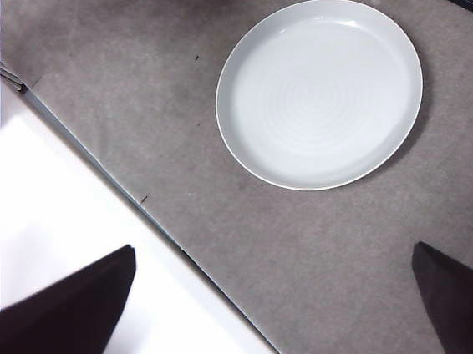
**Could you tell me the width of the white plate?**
I'd say 18.5 centimetres.

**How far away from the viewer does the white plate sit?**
35.1 centimetres.

